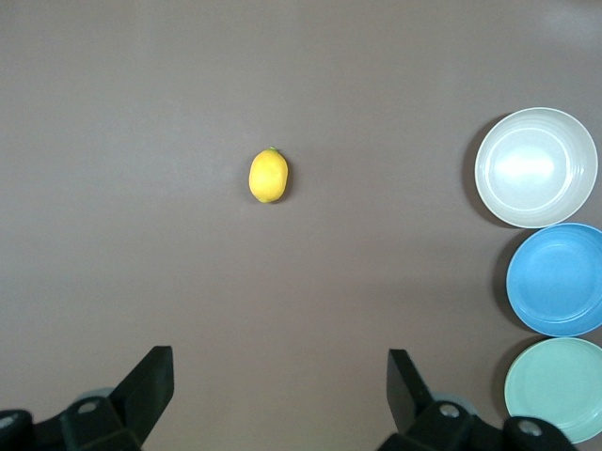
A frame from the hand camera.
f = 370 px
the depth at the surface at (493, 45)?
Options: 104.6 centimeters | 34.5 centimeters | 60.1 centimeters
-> 60.1 centimeters
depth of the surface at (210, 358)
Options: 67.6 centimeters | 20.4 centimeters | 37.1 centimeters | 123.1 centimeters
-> 67.6 centimeters
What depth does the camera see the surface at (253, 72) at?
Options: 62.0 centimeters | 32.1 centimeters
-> 62.0 centimeters
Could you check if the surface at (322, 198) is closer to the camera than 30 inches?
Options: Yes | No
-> Yes
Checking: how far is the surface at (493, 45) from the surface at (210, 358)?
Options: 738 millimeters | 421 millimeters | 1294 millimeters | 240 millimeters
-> 738 millimeters
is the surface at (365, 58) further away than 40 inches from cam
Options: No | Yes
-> No
